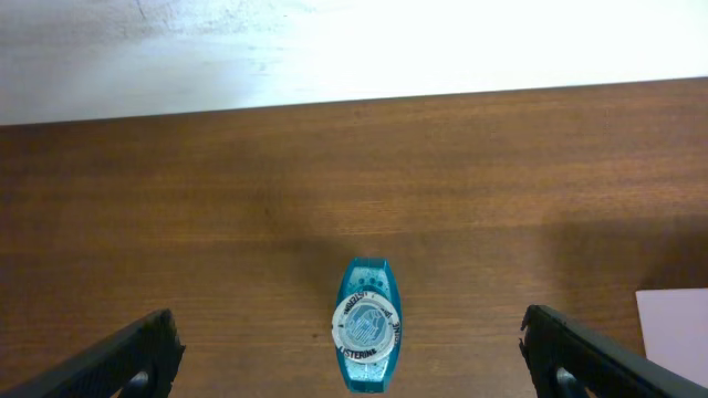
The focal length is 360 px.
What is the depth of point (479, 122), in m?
0.381
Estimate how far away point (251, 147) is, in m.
0.390
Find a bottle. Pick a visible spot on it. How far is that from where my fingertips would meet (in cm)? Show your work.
Where the fingertips would meet: at (352, 327), depth ≈ 9.5 cm
Bottle: at (367, 320), depth ≈ 16.4 cm
Forward = object depth - fingertip depth = 16.4 - 9.5 = 6.9 cm
Right of the fingertips ≈ 0.6 cm
Down from the fingertips ≈ 2.1 cm
Total distance = sqrt(forward^2 + right^2 + down^2) = sqrt(6.9^2 + 0.6^2 + 2.1^2) = 7.2 cm
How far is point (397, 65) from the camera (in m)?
0.343
